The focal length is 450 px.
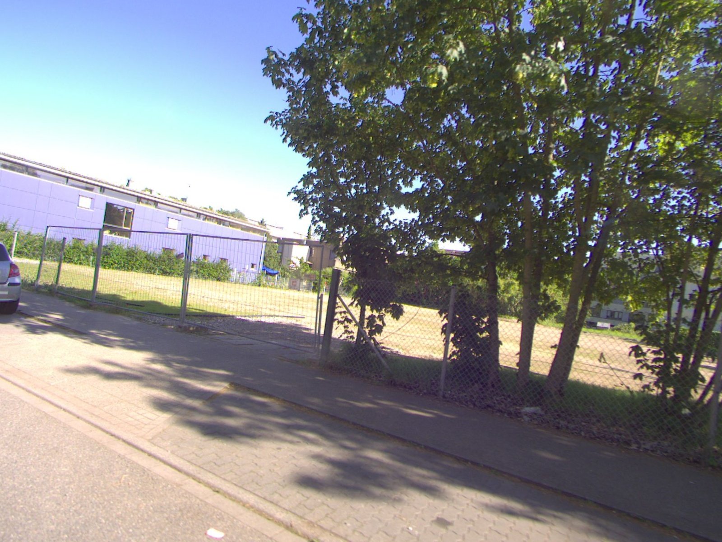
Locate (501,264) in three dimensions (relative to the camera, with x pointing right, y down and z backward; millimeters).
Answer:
(2193, -98, -7012)

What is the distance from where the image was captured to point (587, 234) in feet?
20.7

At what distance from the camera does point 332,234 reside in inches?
332

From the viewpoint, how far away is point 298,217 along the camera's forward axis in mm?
8362

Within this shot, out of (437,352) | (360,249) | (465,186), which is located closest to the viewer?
(465,186)

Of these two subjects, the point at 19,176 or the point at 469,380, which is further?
the point at 19,176

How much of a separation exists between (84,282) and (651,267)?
1823 cm

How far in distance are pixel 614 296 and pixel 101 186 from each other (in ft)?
135

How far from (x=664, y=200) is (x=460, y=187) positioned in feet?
9.41

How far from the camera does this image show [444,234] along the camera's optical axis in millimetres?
8033

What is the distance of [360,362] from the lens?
7523mm

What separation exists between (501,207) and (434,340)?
33.1ft

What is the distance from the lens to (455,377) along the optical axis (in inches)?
282

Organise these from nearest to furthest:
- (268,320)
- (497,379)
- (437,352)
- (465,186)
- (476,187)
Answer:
1. (476,187)
2. (465,186)
3. (497,379)
4. (437,352)
5. (268,320)

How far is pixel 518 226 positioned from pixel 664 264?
2.83m

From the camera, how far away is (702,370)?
18.1 feet

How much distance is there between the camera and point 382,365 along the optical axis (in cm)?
776

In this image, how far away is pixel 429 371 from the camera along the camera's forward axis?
24.9 feet

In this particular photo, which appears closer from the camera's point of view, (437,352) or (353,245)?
(353,245)

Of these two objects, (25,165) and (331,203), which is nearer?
(331,203)

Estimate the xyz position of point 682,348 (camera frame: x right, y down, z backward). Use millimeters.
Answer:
(3969, 920, -5601)

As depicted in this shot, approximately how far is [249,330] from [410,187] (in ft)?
18.0

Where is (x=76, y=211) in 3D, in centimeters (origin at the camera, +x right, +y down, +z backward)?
(-2419, -486, -3729)
